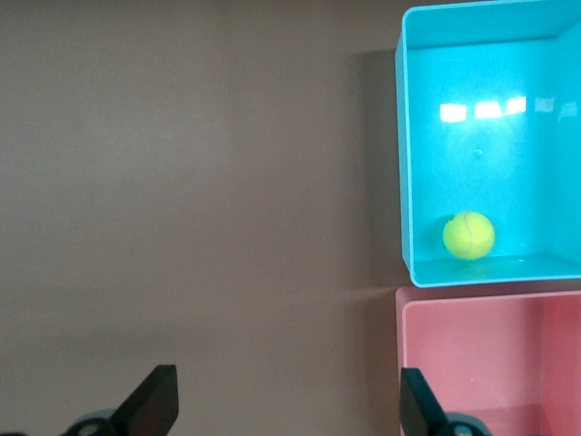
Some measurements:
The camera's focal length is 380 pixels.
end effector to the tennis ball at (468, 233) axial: 34 centimetres
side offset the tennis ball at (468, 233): right 21 centimetres
